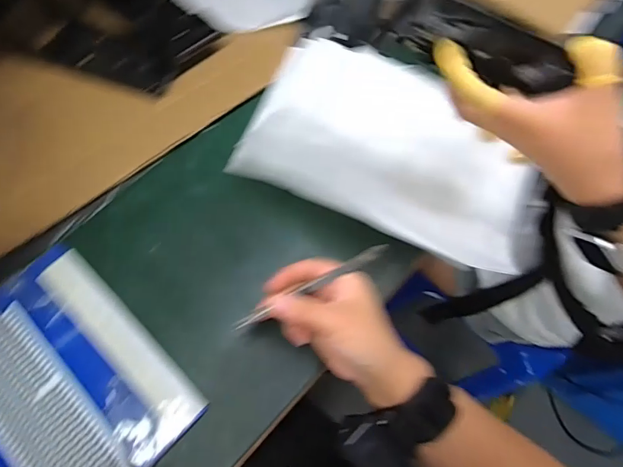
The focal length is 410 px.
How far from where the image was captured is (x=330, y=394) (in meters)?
0.479

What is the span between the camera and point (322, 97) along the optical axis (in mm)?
464

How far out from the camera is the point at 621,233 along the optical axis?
321 mm

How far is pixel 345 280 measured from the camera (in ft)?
1.109

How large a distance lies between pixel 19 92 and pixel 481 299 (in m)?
0.675

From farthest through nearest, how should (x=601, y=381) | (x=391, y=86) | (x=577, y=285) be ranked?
(x=601, y=381) > (x=577, y=285) > (x=391, y=86)

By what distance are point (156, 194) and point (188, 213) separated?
0.133 feet

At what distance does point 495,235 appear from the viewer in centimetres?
40.8

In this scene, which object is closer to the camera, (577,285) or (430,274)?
(577,285)

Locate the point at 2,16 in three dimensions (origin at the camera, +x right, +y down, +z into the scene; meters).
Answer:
(-0.369, -0.259, 0.462)

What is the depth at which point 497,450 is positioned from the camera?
33.6 cm

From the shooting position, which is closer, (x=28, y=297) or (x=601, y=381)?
(x=28, y=297)

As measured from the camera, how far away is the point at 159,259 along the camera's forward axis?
38.5 cm

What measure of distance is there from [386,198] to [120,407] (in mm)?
299

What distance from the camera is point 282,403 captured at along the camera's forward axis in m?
0.363

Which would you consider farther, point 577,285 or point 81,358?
point 577,285

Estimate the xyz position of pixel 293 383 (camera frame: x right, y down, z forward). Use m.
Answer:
(-0.017, 0.134, 0.368)

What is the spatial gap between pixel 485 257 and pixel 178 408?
0.968 feet

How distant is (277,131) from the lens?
43.7cm

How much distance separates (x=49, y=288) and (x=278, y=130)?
10.85 inches

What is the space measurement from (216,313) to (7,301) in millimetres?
196

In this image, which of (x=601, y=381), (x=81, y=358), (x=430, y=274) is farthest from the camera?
(x=601, y=381)

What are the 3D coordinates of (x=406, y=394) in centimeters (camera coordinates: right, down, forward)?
(7.2, 12.5, 32.7)
